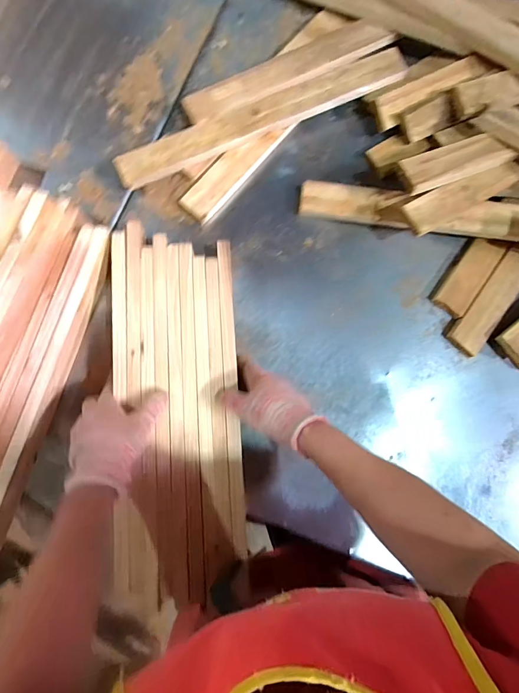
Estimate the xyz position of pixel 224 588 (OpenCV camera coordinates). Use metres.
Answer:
(-0.046, 0.320, 0.495)

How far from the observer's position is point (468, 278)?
61.2cm

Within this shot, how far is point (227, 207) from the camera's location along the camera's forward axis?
2.005 ft

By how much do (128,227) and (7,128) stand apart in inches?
12.13

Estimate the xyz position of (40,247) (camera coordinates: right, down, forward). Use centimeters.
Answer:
(-30.1, -13.6, 51.4)

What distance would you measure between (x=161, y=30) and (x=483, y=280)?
0.712 metres

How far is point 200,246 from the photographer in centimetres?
61.2

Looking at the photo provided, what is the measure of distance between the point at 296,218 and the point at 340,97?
0.712 ft

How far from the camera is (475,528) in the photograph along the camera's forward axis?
34.2cm

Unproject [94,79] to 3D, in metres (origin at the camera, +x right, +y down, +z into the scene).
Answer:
(-0.286, -0.462, 0.647)

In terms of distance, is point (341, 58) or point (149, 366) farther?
point (341, 58)

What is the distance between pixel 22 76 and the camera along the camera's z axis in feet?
2.115

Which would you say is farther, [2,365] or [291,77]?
[291,77]

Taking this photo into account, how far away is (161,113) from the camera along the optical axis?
64.8 centimetres

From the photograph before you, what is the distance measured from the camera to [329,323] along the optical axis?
611 millimetres

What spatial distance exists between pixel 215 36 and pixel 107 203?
0.369 metres

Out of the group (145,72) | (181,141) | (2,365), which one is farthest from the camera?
(145,72)

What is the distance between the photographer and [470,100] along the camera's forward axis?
1.923 feet

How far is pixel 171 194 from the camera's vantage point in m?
0.608

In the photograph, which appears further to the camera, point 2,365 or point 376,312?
point 376,312

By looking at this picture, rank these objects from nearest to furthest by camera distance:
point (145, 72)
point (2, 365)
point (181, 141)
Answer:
point (2, 365)
point (181, 141)
point (145, 72)

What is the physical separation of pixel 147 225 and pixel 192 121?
0.601 ft

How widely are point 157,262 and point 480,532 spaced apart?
0.502 meters
